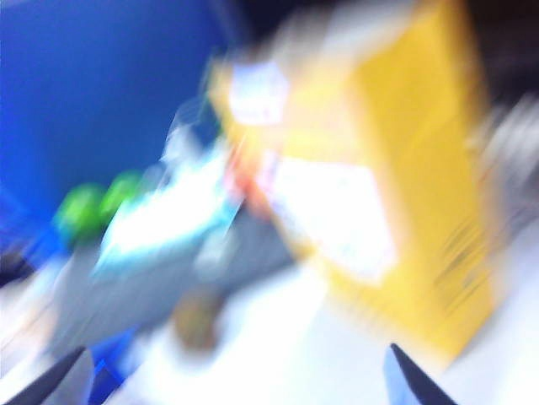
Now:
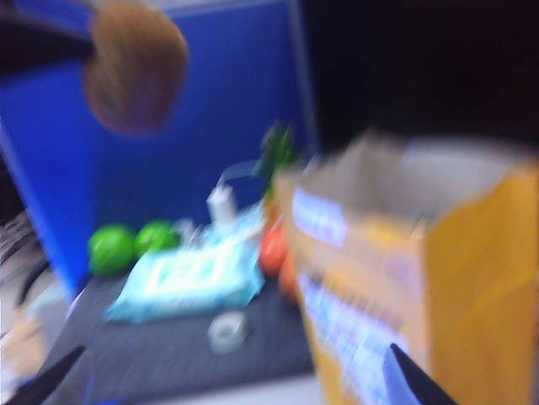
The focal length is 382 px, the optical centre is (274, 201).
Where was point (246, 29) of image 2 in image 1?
out of view
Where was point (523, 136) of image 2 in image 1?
out of view
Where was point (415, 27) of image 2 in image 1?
out of view
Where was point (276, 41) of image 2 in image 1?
out of view
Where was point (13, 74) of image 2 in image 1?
moved
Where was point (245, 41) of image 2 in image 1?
out of view
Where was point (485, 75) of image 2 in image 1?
out of view
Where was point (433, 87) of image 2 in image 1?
out of view
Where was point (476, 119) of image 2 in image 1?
out of view
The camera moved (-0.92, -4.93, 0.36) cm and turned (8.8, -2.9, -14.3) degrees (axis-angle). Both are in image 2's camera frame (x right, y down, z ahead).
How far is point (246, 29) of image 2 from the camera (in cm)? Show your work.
Match in image 1: out of view, so can't triangulate
Depth ≈ 74.7 cm
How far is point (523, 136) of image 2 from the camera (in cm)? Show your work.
Match in image 1: out of view, so can't triangulate
Depth ≈ 38.7 cm
